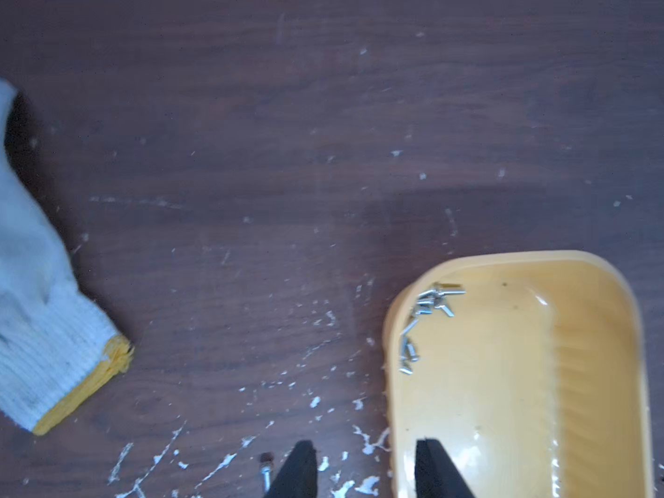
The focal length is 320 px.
Input: How far do I shift left or right to line up with the white glove in cm? Return JSON. Positive means right.
Output: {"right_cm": -20.8}
Input: What forward advance puts the fingertips level with the white glove in cm? Return JSON.
Output: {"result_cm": 8.9}
